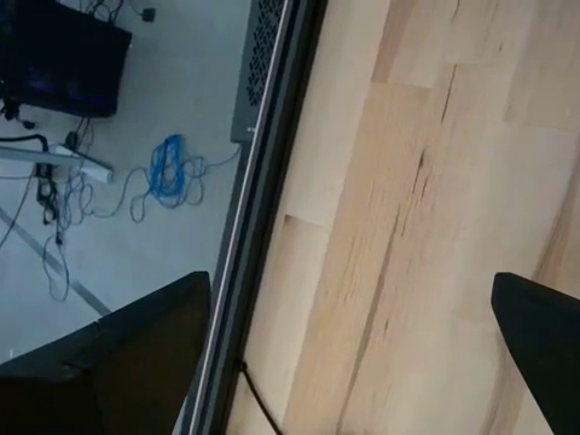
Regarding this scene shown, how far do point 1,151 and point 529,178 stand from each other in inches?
98.82

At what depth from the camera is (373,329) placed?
0.246m

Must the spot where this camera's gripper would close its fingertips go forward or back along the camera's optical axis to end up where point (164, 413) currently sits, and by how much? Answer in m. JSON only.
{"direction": "back", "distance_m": 0.027}

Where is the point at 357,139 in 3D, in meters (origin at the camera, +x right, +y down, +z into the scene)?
(0.046, -0.052, 0.260)

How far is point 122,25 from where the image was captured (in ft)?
7.186

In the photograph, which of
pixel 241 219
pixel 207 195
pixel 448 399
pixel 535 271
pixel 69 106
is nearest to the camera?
pixel 535 271

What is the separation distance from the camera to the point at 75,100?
6.747 ft

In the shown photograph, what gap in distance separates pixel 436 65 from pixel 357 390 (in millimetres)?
211

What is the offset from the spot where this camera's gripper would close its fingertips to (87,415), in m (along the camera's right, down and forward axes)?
(-0.050, 0.008, -0.049)

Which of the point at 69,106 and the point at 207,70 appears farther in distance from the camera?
the point at 69,106

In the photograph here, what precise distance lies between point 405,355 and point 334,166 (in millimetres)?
132

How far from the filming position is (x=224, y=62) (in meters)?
1.661

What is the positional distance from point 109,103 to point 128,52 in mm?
285

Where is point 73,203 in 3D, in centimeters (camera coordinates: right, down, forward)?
(-131.1, -8.3, 251.2)

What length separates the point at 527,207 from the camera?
0.628 feet

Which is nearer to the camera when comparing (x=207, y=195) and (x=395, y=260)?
(x=395, y=260)

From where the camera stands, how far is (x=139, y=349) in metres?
0.071

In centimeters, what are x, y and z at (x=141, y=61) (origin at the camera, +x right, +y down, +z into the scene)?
(-74.0, -79.1, 205.7)

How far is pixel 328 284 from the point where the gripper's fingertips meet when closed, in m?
0.165

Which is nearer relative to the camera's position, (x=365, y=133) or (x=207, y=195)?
(x=365, y=133)

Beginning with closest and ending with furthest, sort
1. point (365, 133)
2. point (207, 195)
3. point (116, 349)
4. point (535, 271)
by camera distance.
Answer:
point (116, 349), point (535, 271), point (365, 133), point (207, 195)

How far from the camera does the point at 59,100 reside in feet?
6.591

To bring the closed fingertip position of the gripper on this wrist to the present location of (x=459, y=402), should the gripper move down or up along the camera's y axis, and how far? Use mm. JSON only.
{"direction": "down", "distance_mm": 84}

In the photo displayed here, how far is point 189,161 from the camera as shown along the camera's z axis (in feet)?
5.830

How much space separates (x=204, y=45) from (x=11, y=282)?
8.305ft

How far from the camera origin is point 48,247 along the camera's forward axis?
2.716 meters

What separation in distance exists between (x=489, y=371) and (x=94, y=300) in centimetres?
243.6
